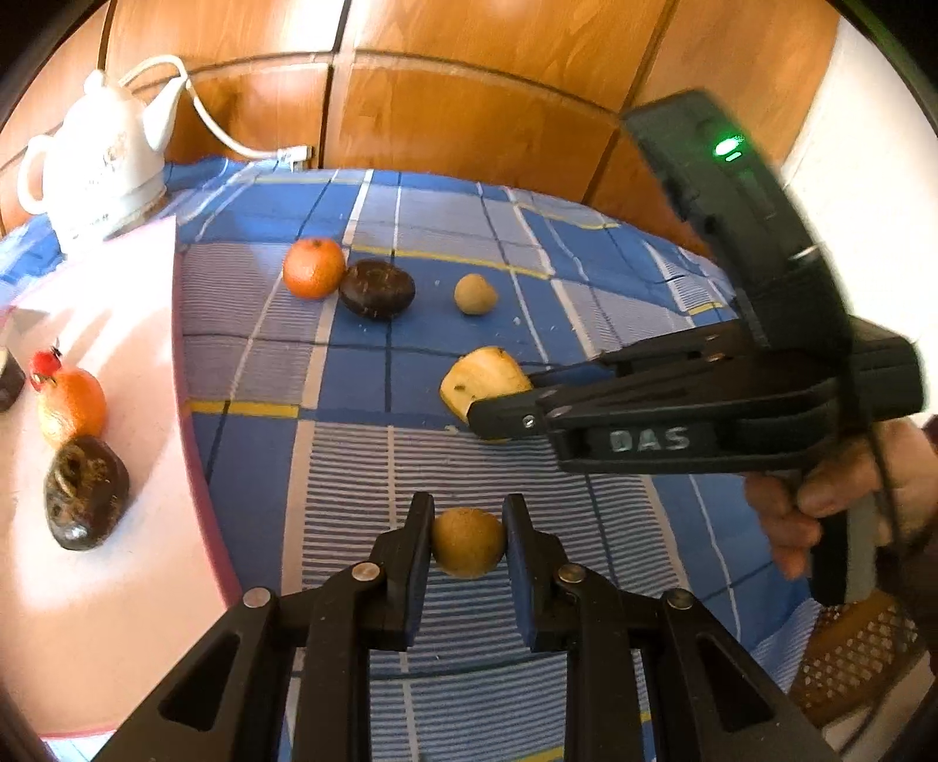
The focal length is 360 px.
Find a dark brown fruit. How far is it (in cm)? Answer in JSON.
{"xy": [376, 289], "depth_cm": 19.0}
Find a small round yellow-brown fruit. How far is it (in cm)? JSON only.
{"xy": [467, 536], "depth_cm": 10.1}
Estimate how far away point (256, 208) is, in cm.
25.6
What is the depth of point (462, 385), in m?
0.171
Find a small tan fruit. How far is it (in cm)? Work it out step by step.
Position in the image: (486, 371)
Endpoints: (442, 400), (516, 362)
Size in the image = √((516 - 442)² + (400 - 362)²) = 83 px
Real size ≈ 4.0 cm
Depth = focal length × real size / size in the image = 360 × 4.0 / 83 = 17.3 cm
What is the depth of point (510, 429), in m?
0.145
